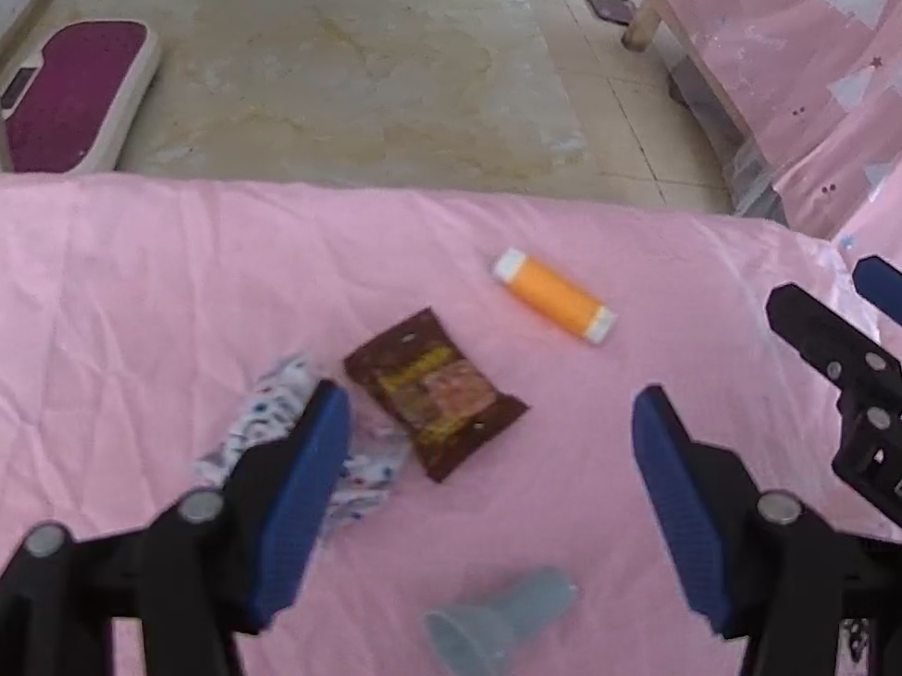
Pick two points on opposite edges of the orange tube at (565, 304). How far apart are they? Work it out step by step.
True size ≈ 5.8 cm
Edges: (496, 258), (608, 333)
Size in pixels = √((608 - 496)² + (333 - 258)²) = 135 px
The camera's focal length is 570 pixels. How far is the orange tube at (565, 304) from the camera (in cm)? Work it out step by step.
Depth = focal length × true size / size in pixels = 570 × 5.8 / 135 = 24.5 cm
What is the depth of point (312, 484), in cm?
8.9
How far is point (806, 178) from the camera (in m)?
1.276
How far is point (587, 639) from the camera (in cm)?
17.0
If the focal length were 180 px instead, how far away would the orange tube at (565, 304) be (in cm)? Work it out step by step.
Depth = focal length × true size / size in pixels = 180 × 5.8 / 135 = 7.7 cm
